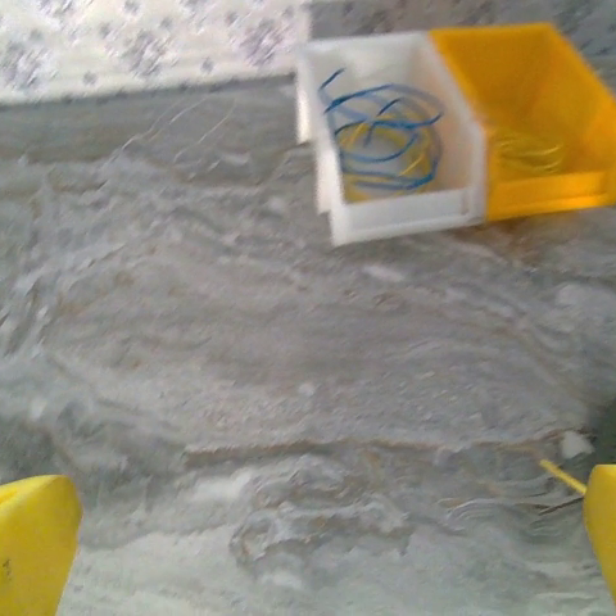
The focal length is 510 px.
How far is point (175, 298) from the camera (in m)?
0.378
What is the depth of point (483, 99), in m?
0.501
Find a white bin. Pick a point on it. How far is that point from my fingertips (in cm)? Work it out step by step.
Where the fingertips would meet: pixel (327, 498), depth ≈ 9.3 cm
White bin: pixel (404, 222), depth ≈ 38.1 cm
Forward = object depth − fingertip depth = 38.1 − 9.3 = 28.8 cm
Right of the fingertips ≈ 6.2 cm
Down from the fingertips ≈ -10.0 cm
Total distance = √(forward² + right² + down²) = √(28.8² + 6.2² + (-10.0)²) = 31.1 cm
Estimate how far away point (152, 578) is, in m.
0.279
